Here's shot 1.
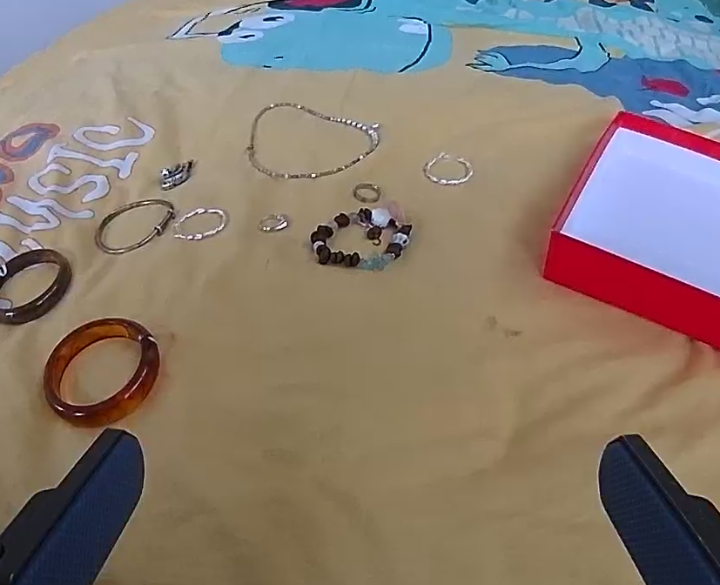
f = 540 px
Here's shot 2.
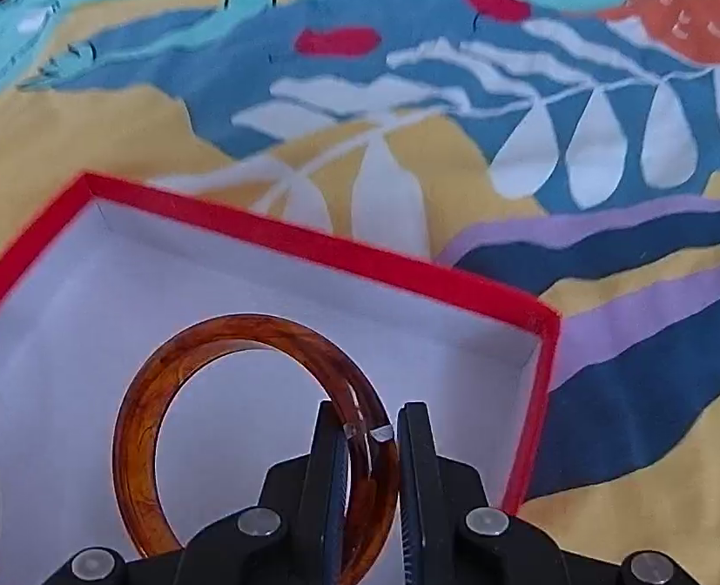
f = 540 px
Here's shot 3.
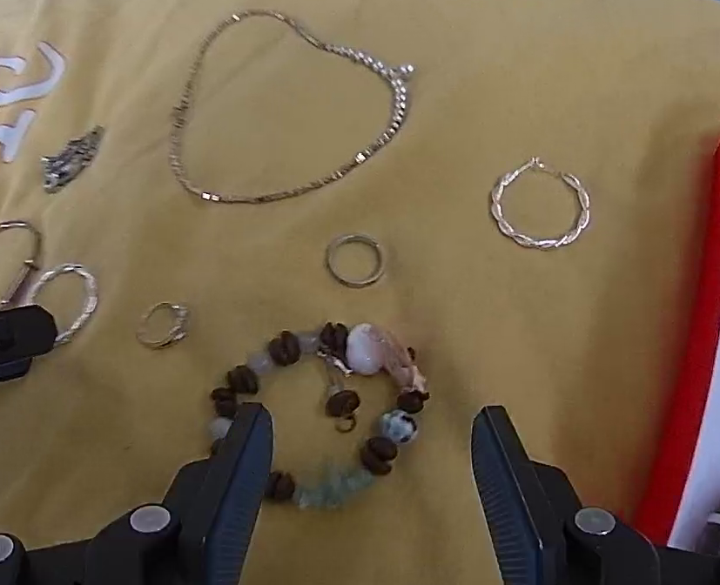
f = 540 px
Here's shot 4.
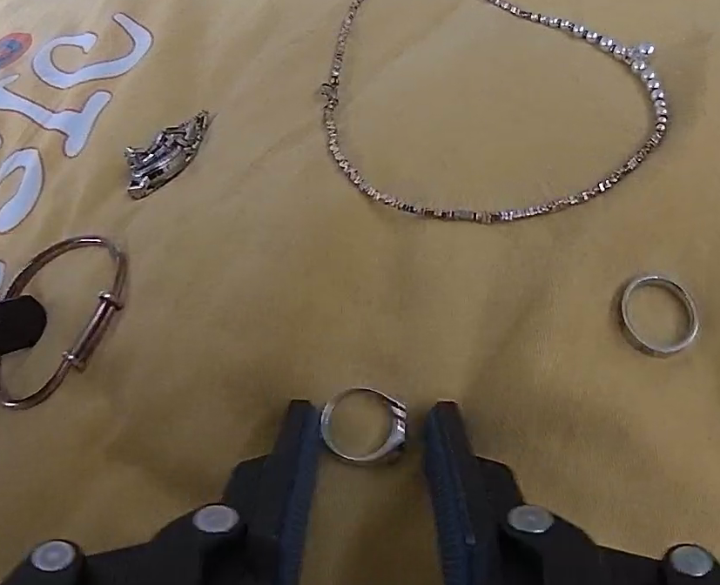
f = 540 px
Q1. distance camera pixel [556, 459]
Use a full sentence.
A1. Seen from the camera, pixel [556, 459] lies at a depth of 10.3 cm.

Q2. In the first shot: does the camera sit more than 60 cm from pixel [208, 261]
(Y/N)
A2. N

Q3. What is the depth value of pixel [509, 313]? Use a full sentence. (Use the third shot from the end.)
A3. The distance between the lens and pixel [509, 313] is 17.9 cm.

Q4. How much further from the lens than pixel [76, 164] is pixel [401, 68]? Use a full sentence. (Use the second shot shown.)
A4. Compared with pixel [76, 164], pixel [401, 68] is farther from the lens by 4.6 cm.

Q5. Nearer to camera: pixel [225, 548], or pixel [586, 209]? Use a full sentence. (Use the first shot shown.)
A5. Of pixel [225, 548] and pixel [586, 209], the one in front from the camera's view is pixel [225, 548].

